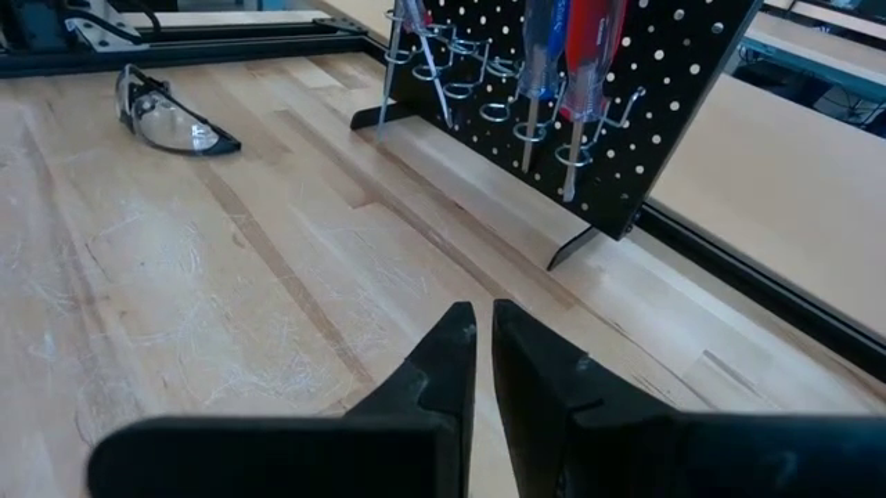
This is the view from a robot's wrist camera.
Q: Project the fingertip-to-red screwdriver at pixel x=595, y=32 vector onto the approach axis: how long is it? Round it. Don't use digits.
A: Eighteen centimetres.
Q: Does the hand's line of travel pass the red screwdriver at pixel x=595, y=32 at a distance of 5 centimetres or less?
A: No.
